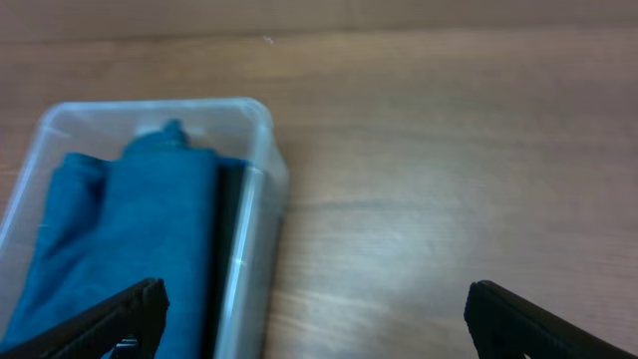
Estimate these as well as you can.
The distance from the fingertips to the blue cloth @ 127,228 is 27.7 cm.
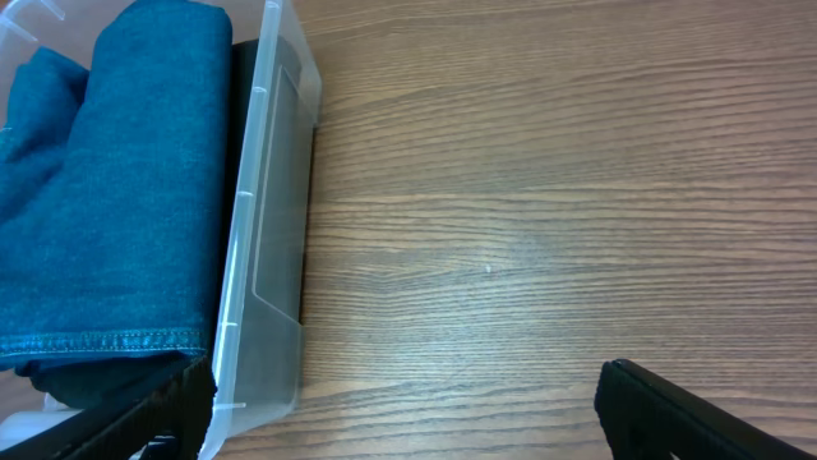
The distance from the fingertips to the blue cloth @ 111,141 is 30.2 cm.
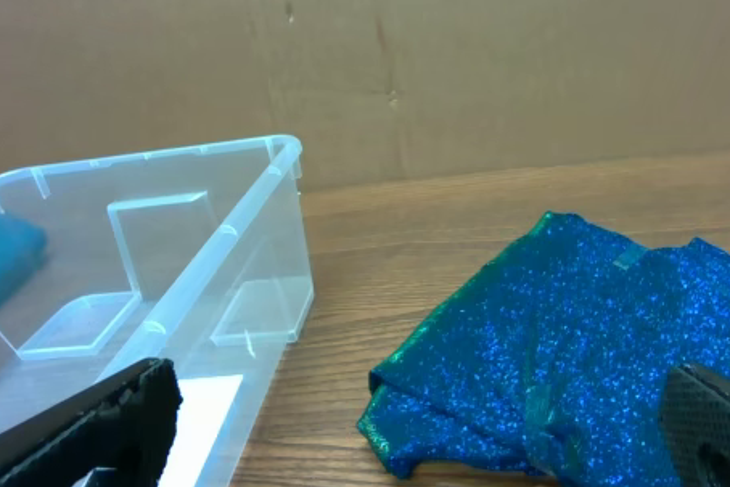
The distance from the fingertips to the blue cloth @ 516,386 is 20.9 cm.
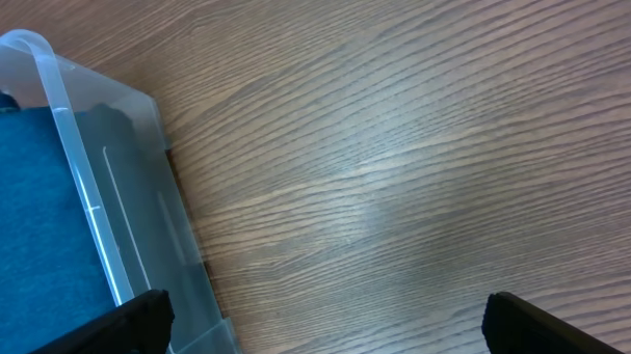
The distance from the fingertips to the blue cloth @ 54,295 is 28.5 cm.
